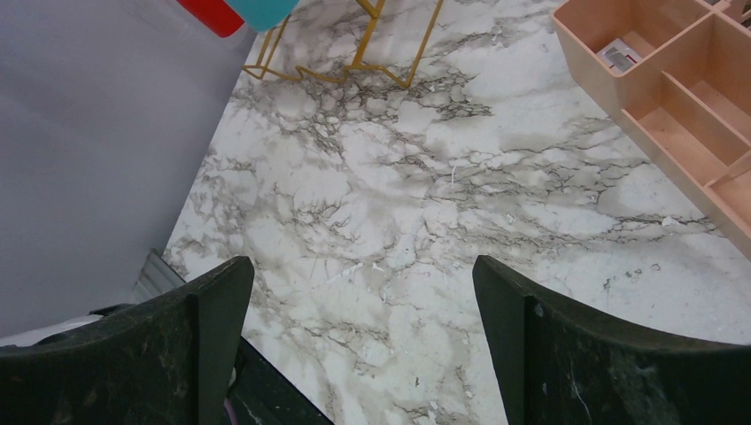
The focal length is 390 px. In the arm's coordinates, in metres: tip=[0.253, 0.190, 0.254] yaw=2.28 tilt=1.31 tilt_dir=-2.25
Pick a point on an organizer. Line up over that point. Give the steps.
Organizer: pixel (658, 52)
Spot straight below the gripper: (530, 319)
Error right in the image ≈ 0.129 m
Error up in the image ≈ 0.154 m
Image right, in the arm's axes = (cos(yaw), sin(yaw)) = (cos(2.28), sin(2.28)) = (-0.651, 0.759)
Image up, in the arm's axes = (-sin(yaw), cos(yaw)) = (-0.759, -0.651)
Move = error right * image right + error up * image up = 0.129 * (-0.651, 0.759) + 0.154 * (-0.759, -0.651) = (-0.201, -0.002) m
Goal = tip + move = (0.253, 0.190) + (-0.201, -0.002) = (0.052, 0.188) m
Distance to move = sqrt((-0.201)^2 + (-0.002)^2) = 0.201 m
Already lined up (within 0.02 m)? 0.201 >= 0.02, so no
